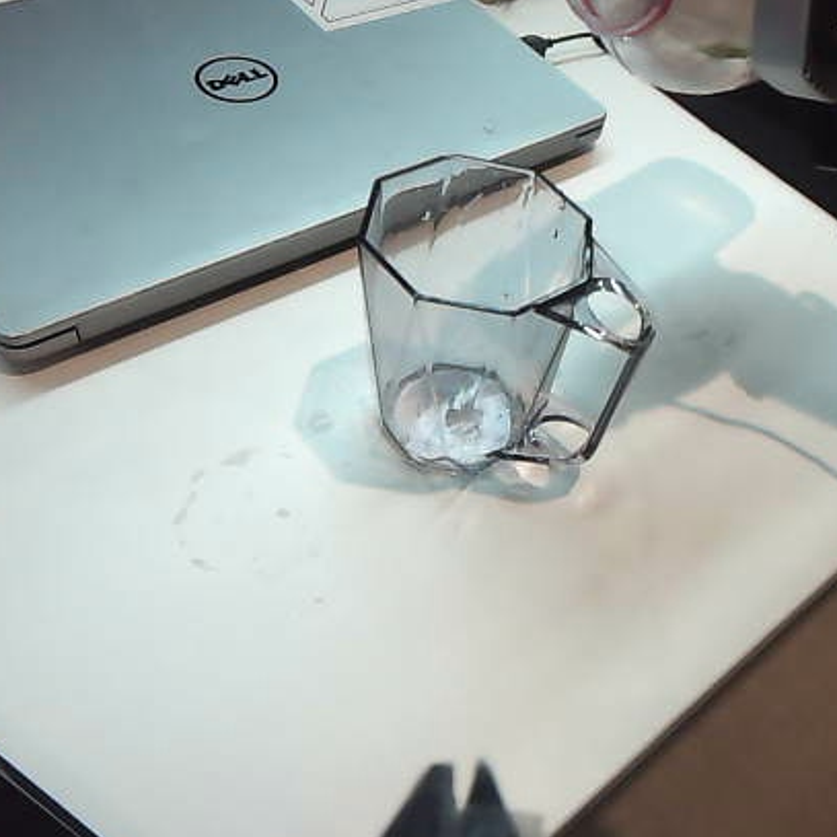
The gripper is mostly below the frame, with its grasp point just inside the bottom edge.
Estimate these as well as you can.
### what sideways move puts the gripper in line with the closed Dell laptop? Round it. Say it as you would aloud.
left by seventeen centimetres

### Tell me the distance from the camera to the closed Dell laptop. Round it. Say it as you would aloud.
forty-four centimetres

